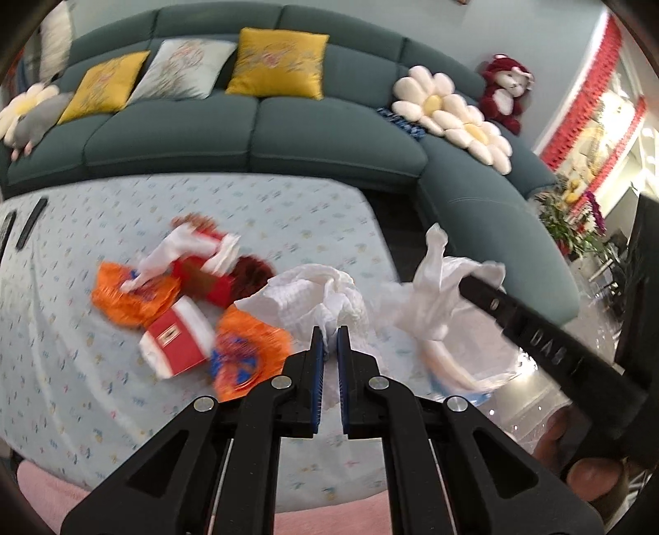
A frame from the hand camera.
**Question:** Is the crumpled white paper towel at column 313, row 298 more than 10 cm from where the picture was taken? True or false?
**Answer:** true

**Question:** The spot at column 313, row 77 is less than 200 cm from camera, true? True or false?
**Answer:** true

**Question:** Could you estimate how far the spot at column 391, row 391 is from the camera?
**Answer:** The distance between the lens and the spot at column 391, row 391 is 7.6 cm.

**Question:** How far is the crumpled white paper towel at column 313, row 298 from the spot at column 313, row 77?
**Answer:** The crumpled white paper towel at column 313, row 298 and the spot at column 313, row 77 sit about 119.2 cm from each other.

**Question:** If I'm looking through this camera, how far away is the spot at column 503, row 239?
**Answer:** The spot at column 503, row 239 appears at a camera distance of 70.5 cm.

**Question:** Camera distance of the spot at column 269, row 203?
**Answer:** In this image, the depth of the spot at column 269, row 203 is roughly 46.3 cm.

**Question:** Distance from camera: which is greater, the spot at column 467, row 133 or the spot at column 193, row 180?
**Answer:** As for the spot at column 467, row 133 and the spot at column 193, row 180, the farther away is the spot at column 467, row 133.

